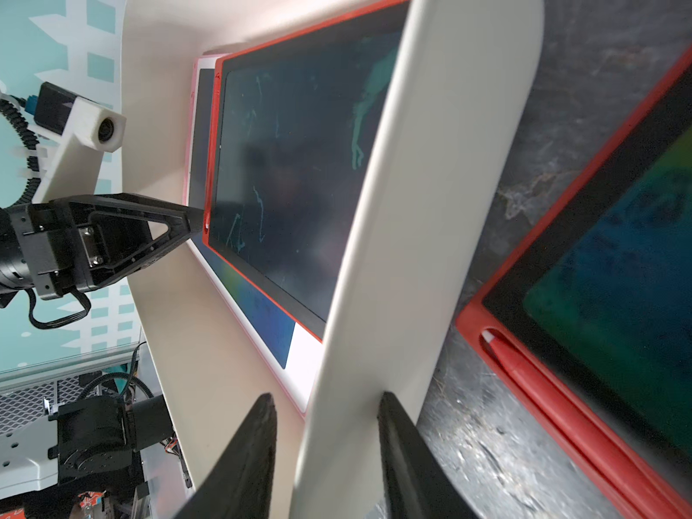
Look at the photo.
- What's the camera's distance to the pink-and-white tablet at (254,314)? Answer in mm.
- I'd say 228 millimeters.
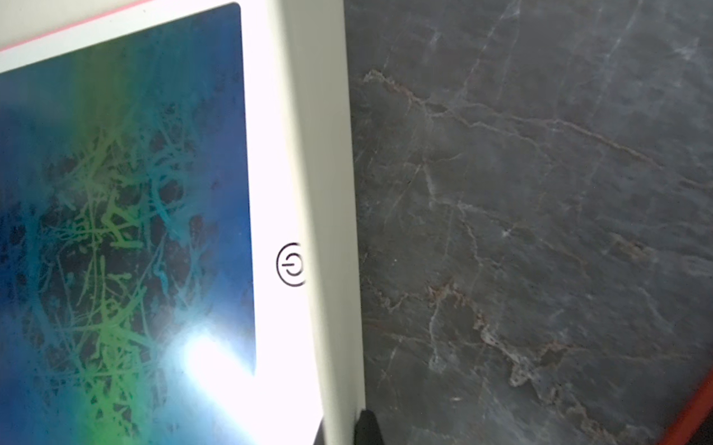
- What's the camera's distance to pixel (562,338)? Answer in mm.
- I'd say 114 millimeters.
